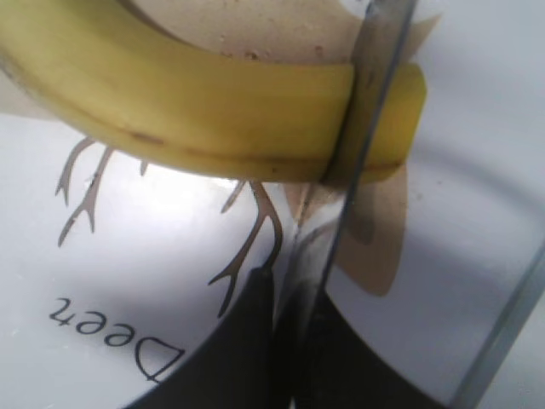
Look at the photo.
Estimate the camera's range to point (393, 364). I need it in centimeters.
Approximately 13.9 cm.
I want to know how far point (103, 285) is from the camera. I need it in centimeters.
13.1 cm from the camera.
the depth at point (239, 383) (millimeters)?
It's roughly 66 mm from the lens.
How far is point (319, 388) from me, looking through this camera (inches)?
Roughly 2.6 in.
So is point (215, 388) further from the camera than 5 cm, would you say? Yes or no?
yes
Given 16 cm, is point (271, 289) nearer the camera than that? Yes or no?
yes
